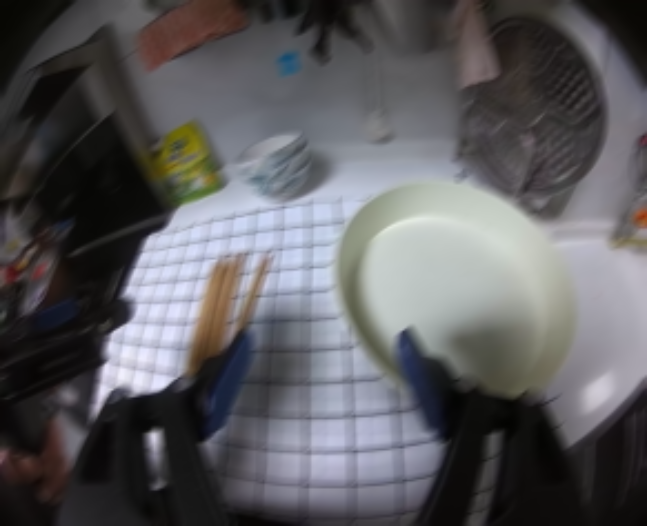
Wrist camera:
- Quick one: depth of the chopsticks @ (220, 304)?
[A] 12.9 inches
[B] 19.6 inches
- [A] 12.9 inches
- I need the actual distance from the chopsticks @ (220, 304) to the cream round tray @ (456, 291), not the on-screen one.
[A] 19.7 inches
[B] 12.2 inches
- [B] 12.2 inches
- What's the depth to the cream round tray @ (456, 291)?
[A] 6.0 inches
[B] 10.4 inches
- [B] 10.4 inches
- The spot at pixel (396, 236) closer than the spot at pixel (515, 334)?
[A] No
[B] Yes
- [A] No
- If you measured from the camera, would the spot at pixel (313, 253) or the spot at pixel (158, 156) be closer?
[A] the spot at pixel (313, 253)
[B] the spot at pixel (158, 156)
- [A] the spot at pixel (313, 253)
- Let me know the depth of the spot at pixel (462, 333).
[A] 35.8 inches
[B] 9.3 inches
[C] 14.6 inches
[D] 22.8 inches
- [B] 9.3 inches
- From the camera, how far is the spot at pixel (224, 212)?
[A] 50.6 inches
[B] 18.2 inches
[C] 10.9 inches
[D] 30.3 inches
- [B] 18.2 inches
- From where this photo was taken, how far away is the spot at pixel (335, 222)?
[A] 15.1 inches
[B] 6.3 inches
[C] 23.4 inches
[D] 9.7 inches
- [A] 15.1 inches
